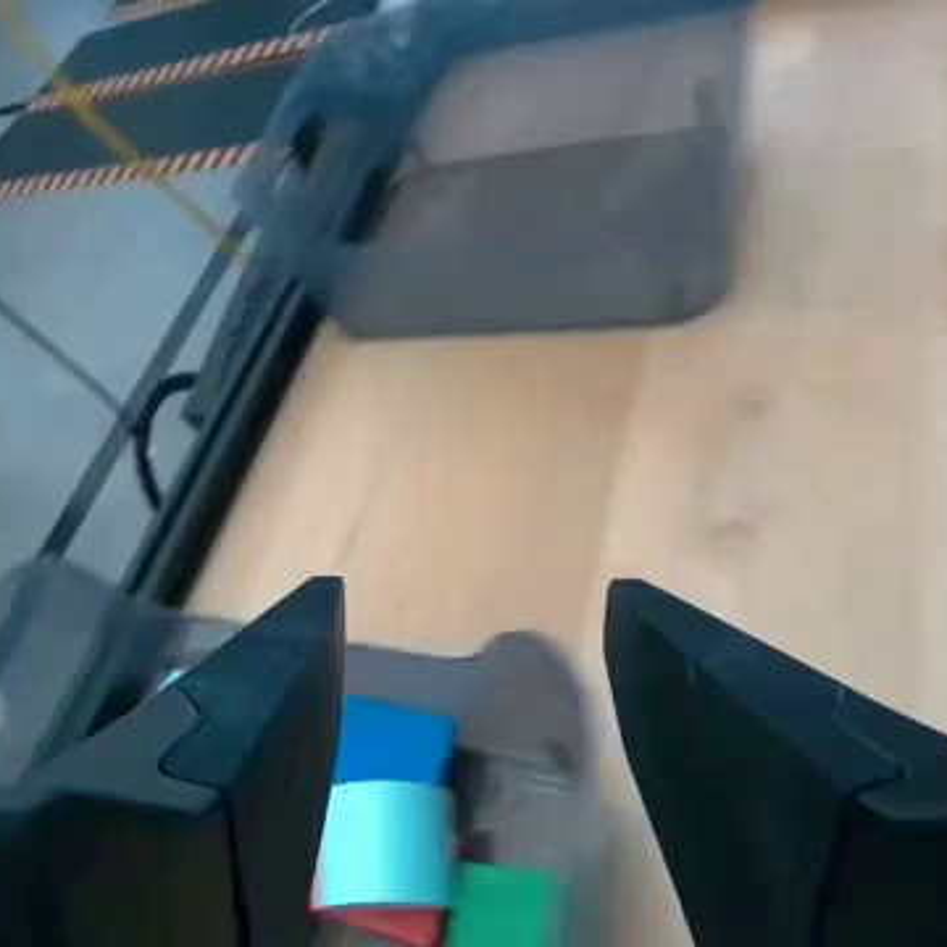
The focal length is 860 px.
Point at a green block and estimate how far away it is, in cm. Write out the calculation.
Position in the image: (509, 895)
Edges: (456, 904), (558, 904)
Span in the image = 558 - 456 = 102 px
Actual span ≈ 2.6 cm
Distance from the camera = focal length * actual span / span in the image = 860 * 2.6 / 102 = 21.9 cm
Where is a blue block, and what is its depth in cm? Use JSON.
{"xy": [393, 737], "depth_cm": 24.5}
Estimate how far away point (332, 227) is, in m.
0.412
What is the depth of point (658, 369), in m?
0.322
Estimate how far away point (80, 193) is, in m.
2.549
